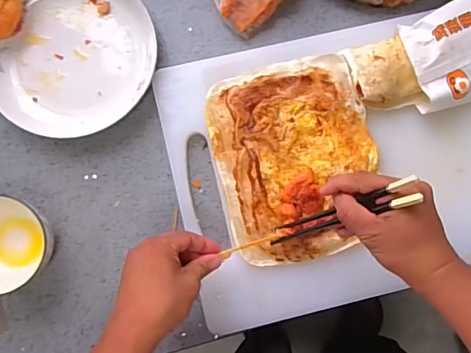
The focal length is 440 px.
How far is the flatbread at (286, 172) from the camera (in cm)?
57.8
